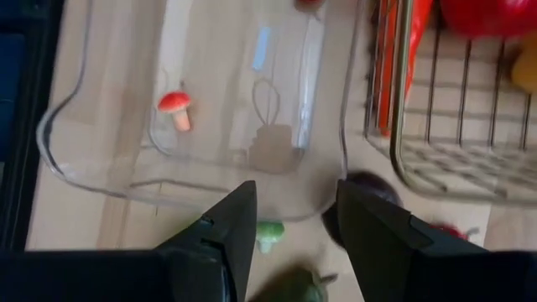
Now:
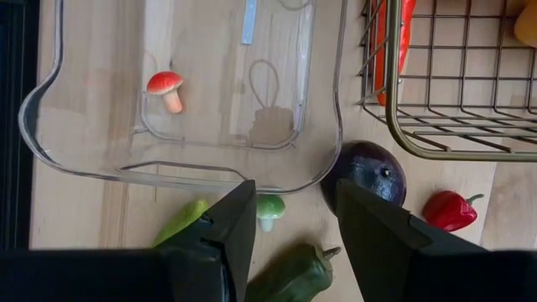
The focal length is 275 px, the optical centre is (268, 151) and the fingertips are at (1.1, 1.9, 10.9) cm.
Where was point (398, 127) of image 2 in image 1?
[400, 158]
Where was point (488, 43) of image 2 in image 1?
[487, 84]
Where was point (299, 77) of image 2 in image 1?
[302, 98]
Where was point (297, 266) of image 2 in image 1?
[292, 291]
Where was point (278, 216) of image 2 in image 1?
[276, 240]
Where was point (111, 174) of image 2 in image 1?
[118, 191]
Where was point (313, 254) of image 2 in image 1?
[309, 280]
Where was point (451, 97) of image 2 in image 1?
[451, 134]
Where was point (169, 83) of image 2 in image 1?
[180, 103]
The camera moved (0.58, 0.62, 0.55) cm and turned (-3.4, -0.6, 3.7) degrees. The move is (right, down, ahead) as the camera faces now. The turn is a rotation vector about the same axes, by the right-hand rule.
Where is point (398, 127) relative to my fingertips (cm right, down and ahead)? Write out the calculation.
In image 1: (400, 158)
Lens distortion: small
Without the rotation = (400, 158) rotated by (3.4, 0.6, -3.7) degrees = (403, 133)
Disparity in y = 133 - 127 = 6 px, too small to triangulate
Estimated depth ~ 12.4 cm
Right of the camera = (x - centre x) * depth / focal length = (398 - 268) * 12.4 / 275 = 5.9 cm
Down from the camera = (y - centre y) * depth / focal length = (127 - 151) * 12.4 / 275 = -1.1 cm
From the fingertips = (right, down, depth) - fingertips = (5.9, -1.1, 12.4) - (1.1, 1.9, 10.9) = (4.8, -3.0, 1.5) cm
If I closed now, would that point be between the fingertips? no
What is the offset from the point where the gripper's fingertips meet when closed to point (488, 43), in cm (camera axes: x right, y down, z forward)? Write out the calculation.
In image 1: (487, 84)
Lens distortion: small
Without the rotation = (487, 84) rotated by (3.4, 0.6, -3.7) degrees = (490, 51)
Disparity in y = 51 - 43 = 8 px, too small to triangulate
Estimated depth ~ 23.2 cm
Right of the camera ~ 18.8 cm
Down from the camera ~ -9.3 cm
From the fingertips = (right, down, depth) - fingertips = (18.8, -9.3, 23.2) - (1.1, 1.9, 10.9) = (17.7, -11.2, 12.3) cm
If I closed now, would that point be between the fingertips? no
